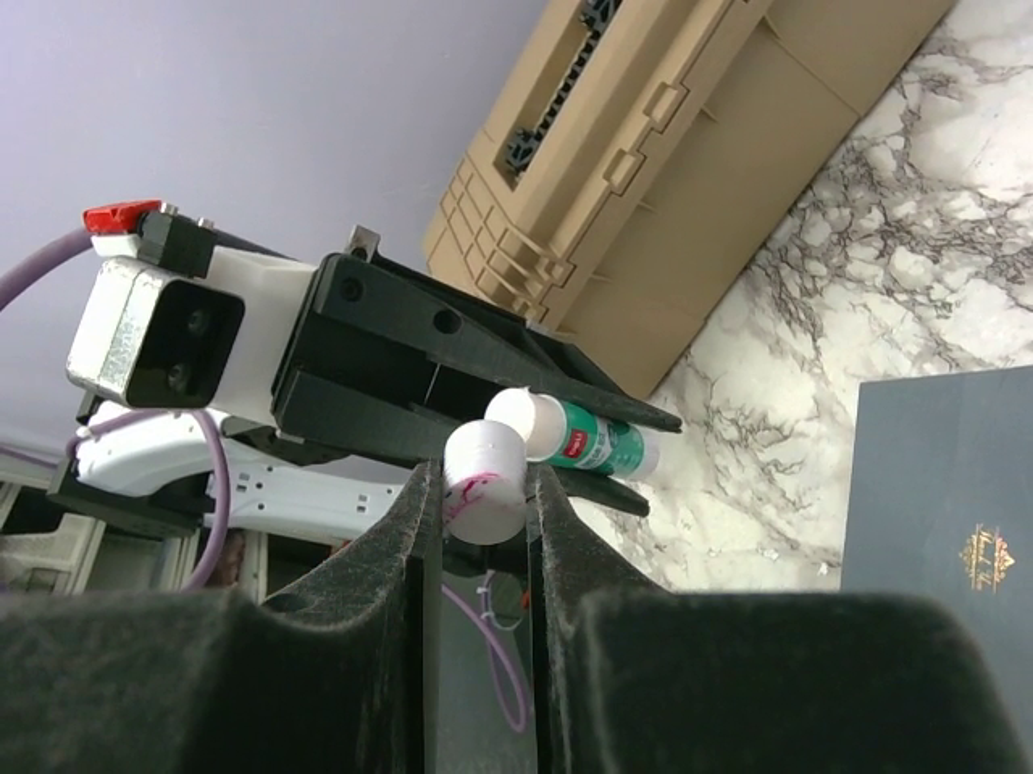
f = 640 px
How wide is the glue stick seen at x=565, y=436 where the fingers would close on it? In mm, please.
Approximately 18 millimetres
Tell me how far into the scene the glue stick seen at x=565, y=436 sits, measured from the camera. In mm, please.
Approximately 179 millimetres
